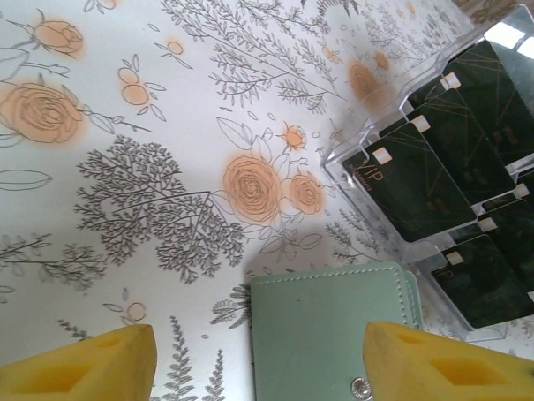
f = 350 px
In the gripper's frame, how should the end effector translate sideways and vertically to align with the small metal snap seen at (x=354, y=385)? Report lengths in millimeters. 40 right, then 55 down
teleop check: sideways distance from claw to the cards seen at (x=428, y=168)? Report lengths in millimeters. 112 right
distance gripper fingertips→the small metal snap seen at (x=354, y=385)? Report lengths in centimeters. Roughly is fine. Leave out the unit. 7
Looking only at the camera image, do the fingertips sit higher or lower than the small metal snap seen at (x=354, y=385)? higher
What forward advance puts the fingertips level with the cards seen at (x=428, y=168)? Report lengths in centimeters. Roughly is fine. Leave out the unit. 15
